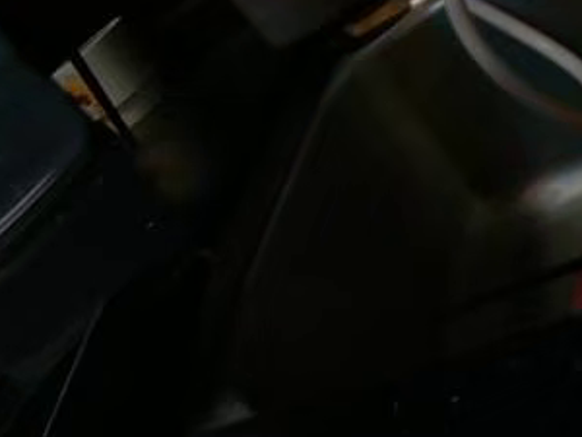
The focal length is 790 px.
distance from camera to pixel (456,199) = 558 millimetres
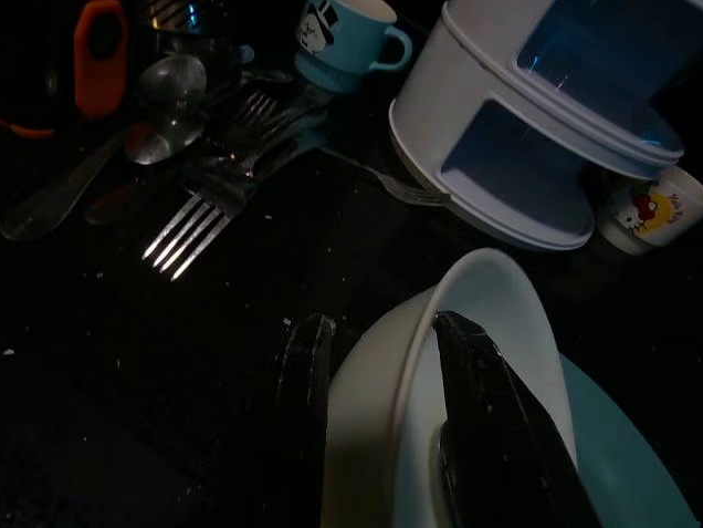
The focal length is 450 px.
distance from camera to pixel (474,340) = 92 millimetres
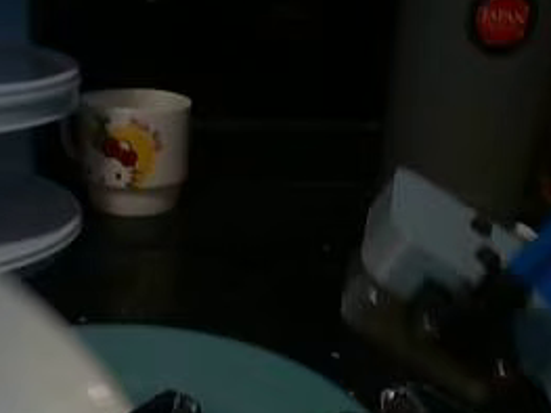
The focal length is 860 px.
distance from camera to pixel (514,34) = 611 millimetres
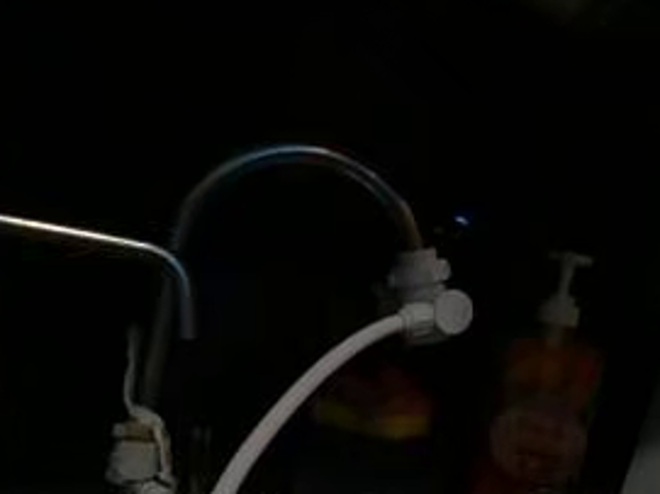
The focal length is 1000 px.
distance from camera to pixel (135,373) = 621 millimetres
